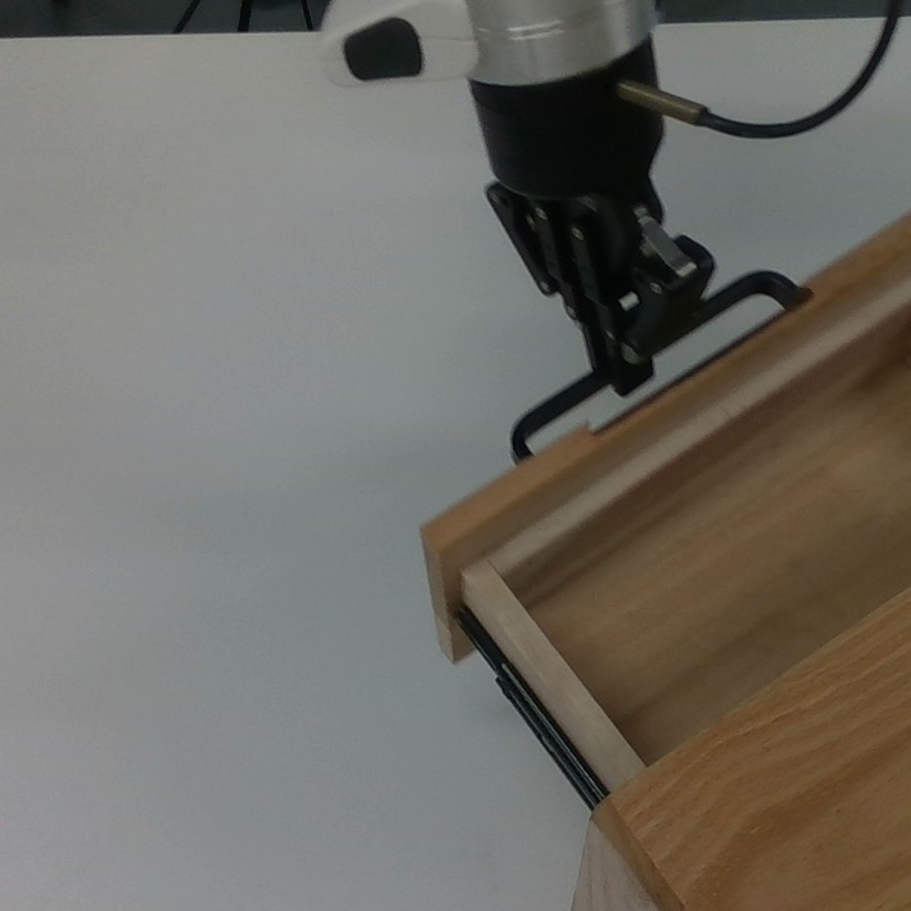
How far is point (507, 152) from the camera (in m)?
0.544
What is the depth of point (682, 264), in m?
0.561
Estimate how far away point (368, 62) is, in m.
0.519
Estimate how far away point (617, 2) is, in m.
0.492
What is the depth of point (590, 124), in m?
0.526
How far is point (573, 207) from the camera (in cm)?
58.2
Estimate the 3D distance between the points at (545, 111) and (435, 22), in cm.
5.2
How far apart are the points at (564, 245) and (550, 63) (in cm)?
11.7
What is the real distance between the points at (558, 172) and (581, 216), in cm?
4.3
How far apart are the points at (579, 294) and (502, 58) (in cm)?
14.6
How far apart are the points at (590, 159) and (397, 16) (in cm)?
9.1
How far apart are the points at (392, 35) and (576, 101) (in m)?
0.073
